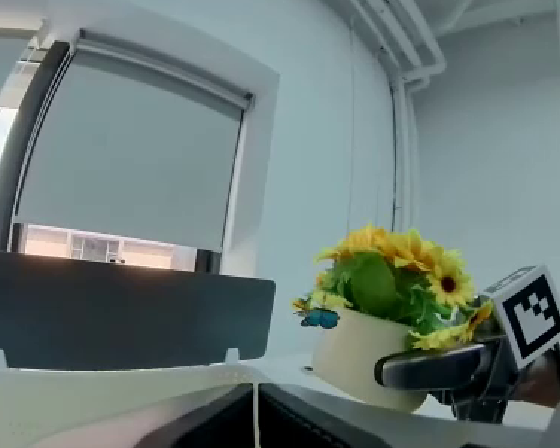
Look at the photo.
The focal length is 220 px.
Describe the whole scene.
A pale pot of yellow artificial-looking flowers with green leaves is tilted beside a black gripper that carries a black-and-white square marker. Behind it are a dark panel, a window with a grey blind pulled most of the way down, and pale walls. White pipes run along the wall and up near the ceiling.

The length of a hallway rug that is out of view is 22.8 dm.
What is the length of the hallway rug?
The hallway rug is 22.8 dm long.

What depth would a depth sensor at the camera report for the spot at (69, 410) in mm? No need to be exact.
124 mm, roughly.

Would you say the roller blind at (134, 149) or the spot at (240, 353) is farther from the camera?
The roller blind at (134, 149) lies farther out.

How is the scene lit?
Brightly, with cool, even light

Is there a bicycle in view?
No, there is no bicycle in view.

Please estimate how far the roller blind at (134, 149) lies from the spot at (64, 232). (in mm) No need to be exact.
They're about 358 mm apart.

